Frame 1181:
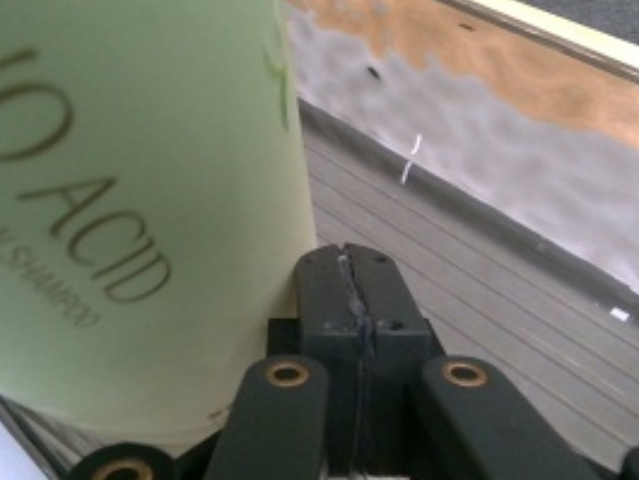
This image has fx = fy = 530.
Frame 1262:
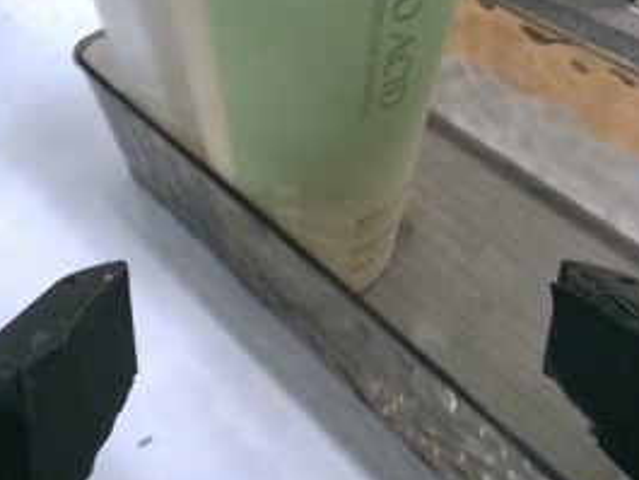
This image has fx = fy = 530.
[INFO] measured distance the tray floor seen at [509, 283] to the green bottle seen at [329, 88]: 150 mm
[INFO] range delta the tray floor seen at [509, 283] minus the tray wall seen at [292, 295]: 49 mm
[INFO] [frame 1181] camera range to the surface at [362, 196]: 208 mm
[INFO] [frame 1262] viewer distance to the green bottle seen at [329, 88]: 130 mm
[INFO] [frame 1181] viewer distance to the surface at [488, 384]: 69 mm
